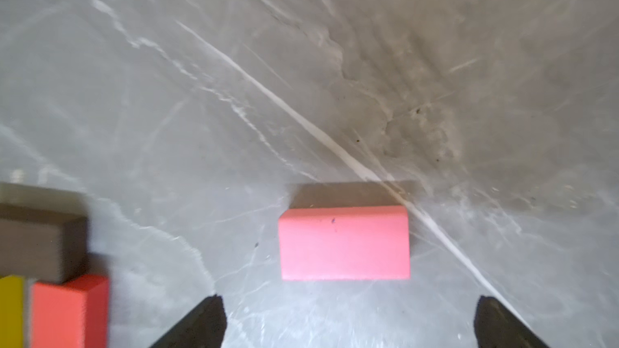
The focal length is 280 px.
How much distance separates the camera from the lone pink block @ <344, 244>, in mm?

124

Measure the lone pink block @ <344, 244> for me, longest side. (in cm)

6

